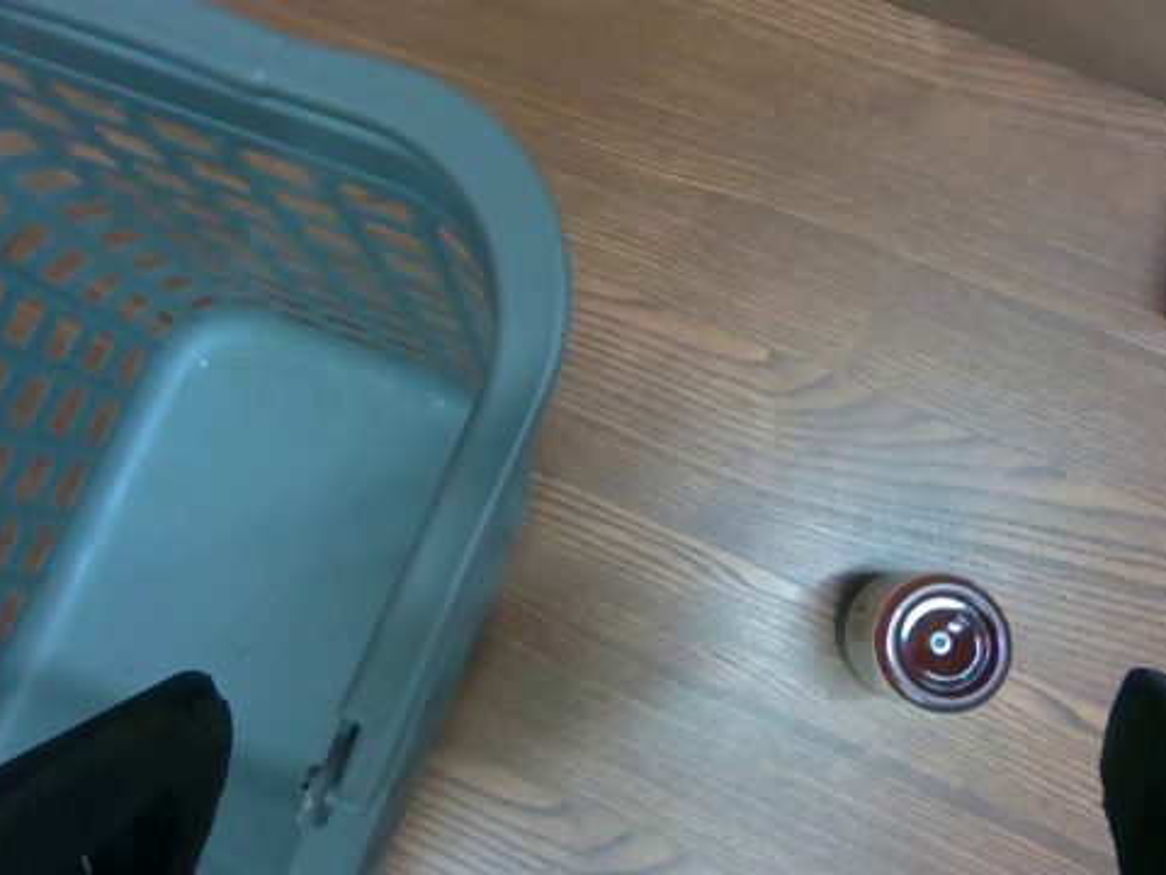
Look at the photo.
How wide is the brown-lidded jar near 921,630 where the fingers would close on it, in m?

approx. 0.077 m

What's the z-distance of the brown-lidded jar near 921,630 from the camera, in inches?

approx. 14.3 in

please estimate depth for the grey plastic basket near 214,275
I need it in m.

approx. 0.410 m

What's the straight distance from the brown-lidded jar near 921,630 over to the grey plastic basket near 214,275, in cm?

approx. 39.6 cm

